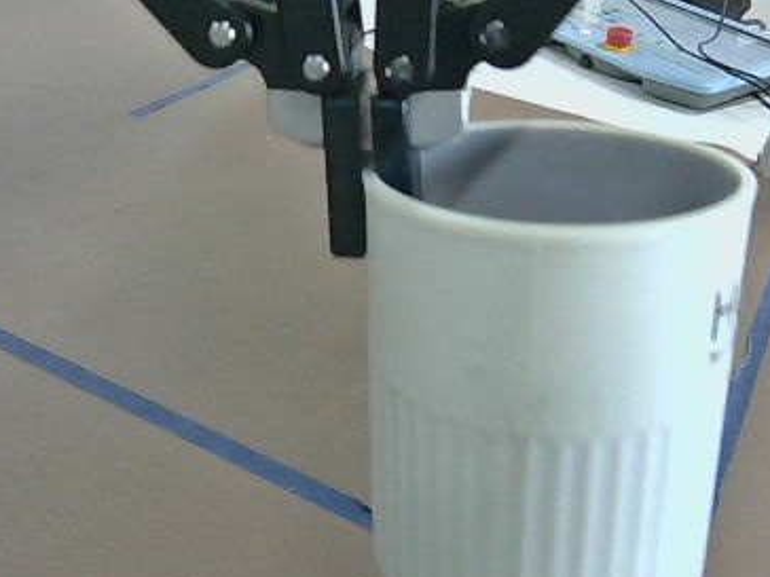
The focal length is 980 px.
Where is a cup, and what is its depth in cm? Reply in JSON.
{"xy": [553, 288], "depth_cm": 14.9}
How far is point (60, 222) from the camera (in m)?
0.507
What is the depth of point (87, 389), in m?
0.395
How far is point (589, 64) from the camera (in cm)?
107.6
